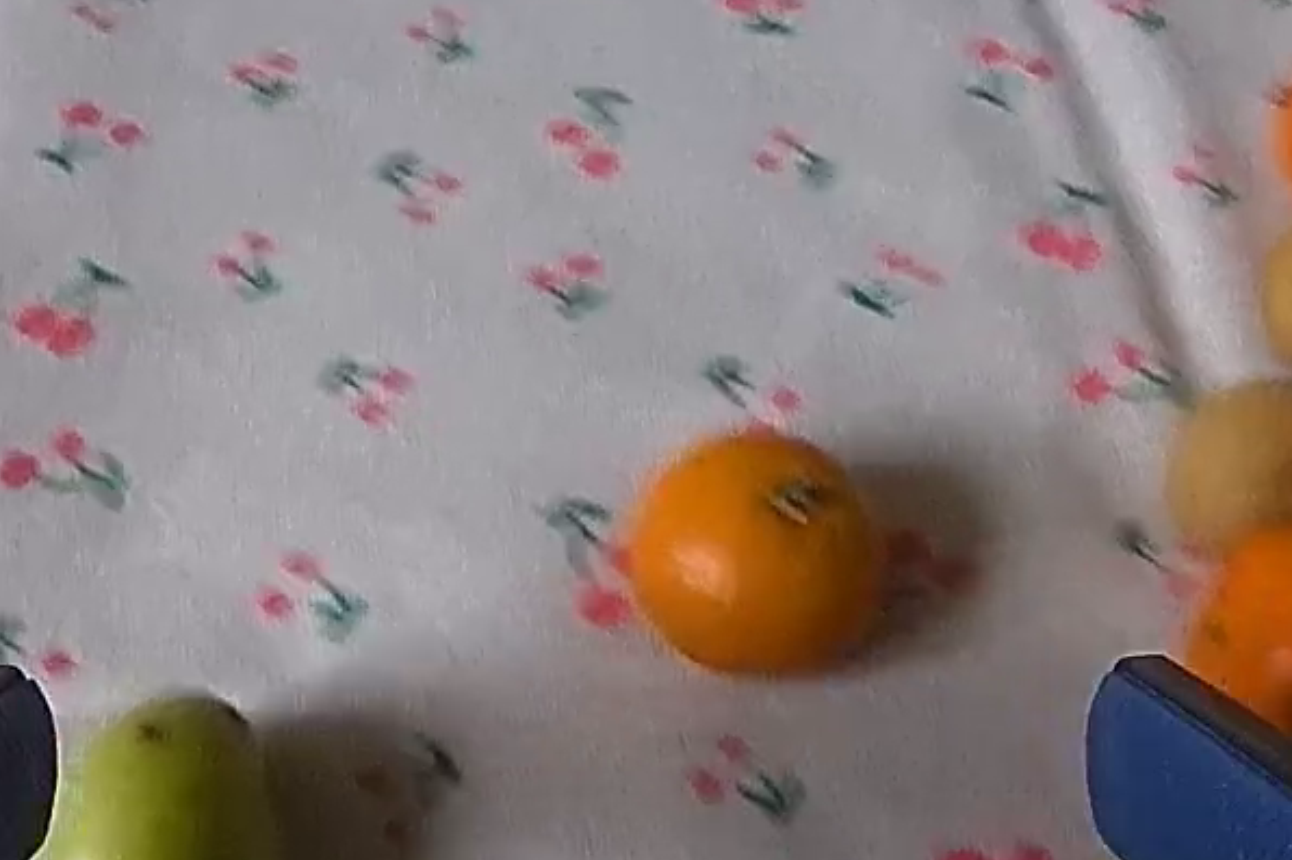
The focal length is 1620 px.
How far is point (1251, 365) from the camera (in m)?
0.227
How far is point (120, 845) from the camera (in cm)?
16.2
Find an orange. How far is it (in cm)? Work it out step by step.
Pixel: (759, 555)
Edges: (627, 551), (881, 551)
Span in the image = 881 - 627 = 254 px
Real span ≈ 3.0 cm
Distance = focal length * real span / span in the image = 1620 * 3.0 / 254 = 19.1 cm
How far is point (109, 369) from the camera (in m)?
0.228
